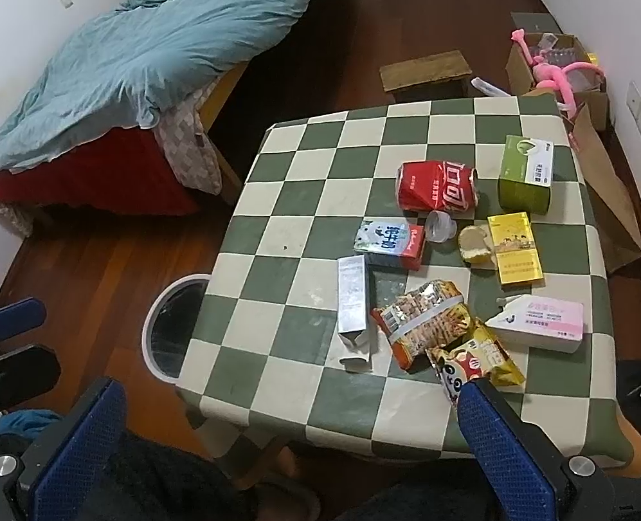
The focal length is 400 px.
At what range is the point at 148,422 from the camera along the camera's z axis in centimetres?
101.2

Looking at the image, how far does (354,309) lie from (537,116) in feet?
1.478

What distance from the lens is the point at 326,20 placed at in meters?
2.008

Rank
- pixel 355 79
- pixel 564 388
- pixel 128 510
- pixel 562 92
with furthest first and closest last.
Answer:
pixel 355 79
pixel 562 92
pixel 128 510
pixel 564 388

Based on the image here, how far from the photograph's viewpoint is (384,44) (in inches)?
65.32

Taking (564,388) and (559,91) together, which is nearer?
(564,388)

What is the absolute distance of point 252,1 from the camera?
1.177 m

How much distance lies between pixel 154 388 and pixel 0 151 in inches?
53.94

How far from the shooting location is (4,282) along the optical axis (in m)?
1.708

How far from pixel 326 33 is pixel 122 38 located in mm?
1060

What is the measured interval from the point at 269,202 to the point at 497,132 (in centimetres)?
39.7

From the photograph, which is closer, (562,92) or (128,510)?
(128,510)

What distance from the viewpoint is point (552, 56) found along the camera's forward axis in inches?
41.29

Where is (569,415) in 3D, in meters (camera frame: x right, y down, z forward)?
(0.268, 0.161, 0.340)

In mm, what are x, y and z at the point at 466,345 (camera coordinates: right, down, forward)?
(150, 85, 383)

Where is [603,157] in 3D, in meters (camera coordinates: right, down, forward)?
(0.690, -0.249, 0.764)

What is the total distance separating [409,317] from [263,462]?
1.332 ft

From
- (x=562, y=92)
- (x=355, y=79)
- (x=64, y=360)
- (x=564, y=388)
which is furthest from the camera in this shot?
(x=355, y=79)

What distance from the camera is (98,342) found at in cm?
125.6

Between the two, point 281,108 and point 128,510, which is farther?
point 281,108

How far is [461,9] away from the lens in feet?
5.443

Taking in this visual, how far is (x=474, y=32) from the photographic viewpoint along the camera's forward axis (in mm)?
1510

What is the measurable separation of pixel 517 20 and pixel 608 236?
1120 millimetres
